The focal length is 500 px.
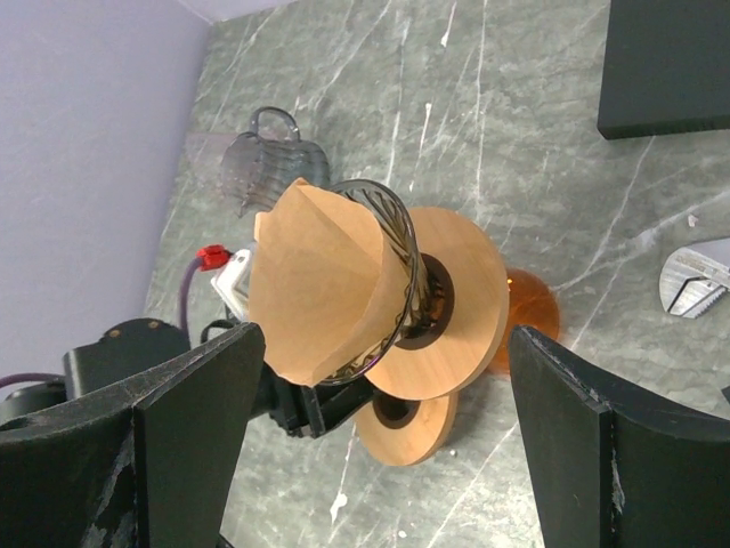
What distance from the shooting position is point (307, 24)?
0.670 metres

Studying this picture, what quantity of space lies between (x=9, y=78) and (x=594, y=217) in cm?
76.5

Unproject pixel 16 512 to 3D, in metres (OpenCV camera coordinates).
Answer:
(-0.040, 0.027, 0.060)

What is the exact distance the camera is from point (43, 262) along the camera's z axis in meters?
0.761

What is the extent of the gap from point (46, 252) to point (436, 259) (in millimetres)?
689

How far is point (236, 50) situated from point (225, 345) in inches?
30.29

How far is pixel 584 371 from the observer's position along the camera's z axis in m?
0.098

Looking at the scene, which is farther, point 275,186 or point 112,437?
point 275,186

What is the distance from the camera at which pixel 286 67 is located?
685 millimetres

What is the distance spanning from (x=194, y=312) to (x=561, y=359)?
705 millimetres

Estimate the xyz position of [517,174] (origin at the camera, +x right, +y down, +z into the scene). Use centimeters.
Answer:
(13.5, -8.8, 42.8)

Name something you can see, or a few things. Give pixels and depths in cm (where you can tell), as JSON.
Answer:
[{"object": "dark glass dripper", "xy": [397, 244]}, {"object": "wooden collar", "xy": [460, 308], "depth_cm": 28.6}, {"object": "brown paper coffee filter", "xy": [317, 279], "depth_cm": 30.4}]

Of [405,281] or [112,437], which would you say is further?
[405,281]

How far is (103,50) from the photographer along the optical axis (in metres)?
0.769

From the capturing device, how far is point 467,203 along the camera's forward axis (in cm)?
45.8

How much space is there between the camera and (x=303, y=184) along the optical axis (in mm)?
275

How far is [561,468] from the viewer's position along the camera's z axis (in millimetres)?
98

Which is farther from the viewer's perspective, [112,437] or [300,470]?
[300,470]
